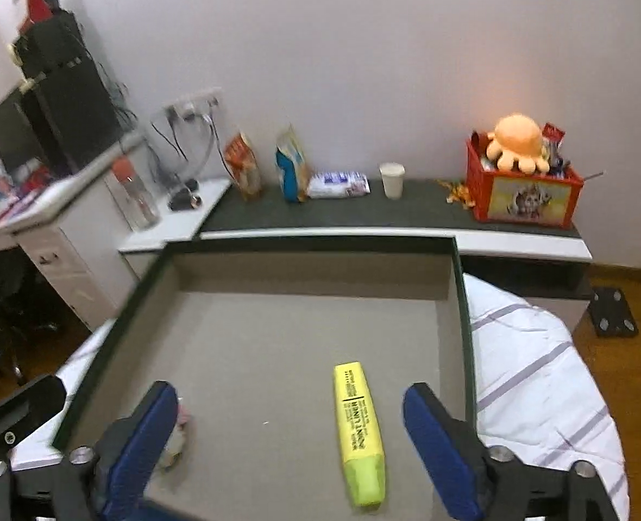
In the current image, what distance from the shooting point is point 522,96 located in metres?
0.81

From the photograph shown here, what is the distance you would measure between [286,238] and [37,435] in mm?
336

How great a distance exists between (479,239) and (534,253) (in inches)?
6.20

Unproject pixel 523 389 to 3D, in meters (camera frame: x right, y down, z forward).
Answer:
(0.158, 0.092, 0.208)

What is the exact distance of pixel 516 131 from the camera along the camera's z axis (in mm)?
733

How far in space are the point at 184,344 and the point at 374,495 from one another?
0.710 ft

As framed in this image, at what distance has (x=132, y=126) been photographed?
108.8cm

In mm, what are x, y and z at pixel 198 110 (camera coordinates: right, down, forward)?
(-411, -539, 1034)

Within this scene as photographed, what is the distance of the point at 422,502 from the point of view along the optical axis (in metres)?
0.16

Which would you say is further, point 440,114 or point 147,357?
point 440,114

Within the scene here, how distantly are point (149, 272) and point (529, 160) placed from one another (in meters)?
0.90

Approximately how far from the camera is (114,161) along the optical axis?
97.8 cm

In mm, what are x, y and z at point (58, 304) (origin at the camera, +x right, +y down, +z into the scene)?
(-1493, 210, 1482)

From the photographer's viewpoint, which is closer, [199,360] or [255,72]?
[199,360]

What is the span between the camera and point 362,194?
1047mm

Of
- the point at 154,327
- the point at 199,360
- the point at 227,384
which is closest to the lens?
the point at 227,384

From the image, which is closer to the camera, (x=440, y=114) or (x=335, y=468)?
(x=335, y=468)

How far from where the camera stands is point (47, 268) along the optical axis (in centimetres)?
87.9

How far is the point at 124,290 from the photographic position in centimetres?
103.6

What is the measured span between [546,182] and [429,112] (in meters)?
0.41

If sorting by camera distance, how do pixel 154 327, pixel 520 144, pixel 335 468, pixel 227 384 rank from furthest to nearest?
pixel 520 144
pixel 154 327
pixel 227 384
pixel 335 468

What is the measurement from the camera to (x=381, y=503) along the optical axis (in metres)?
0.17

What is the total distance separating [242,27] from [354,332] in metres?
1.00
